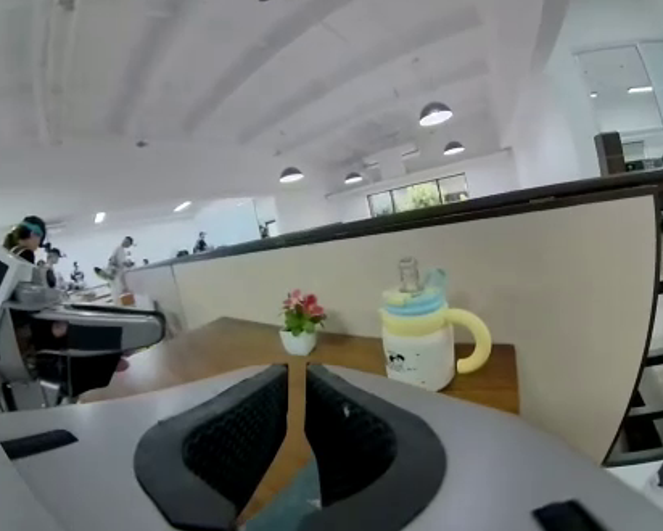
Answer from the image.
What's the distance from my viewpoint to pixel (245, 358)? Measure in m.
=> Pixel (245, 358) sits about 0.588 m away.
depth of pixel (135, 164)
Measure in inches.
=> 130.3 in or so.
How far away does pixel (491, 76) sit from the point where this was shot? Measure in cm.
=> Maybe 319.0 cm.
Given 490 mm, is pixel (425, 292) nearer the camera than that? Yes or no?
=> yes
